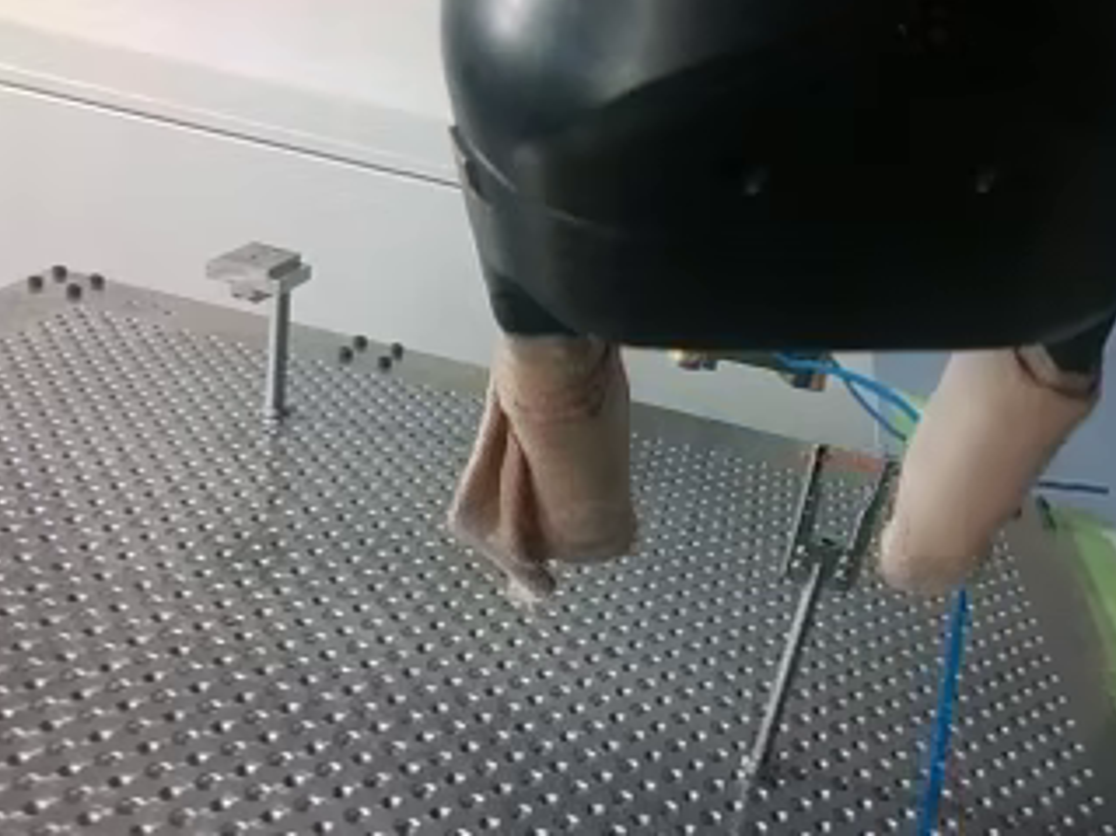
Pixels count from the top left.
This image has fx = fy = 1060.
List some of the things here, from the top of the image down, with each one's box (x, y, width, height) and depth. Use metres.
1. metal post stand: [206, 241, 105, 182], 0.618 m
2. metal rod: [266, 290, 24, 133], 0.671 m
3. metal rod: [742, 560, 84, 234], 0.472 m

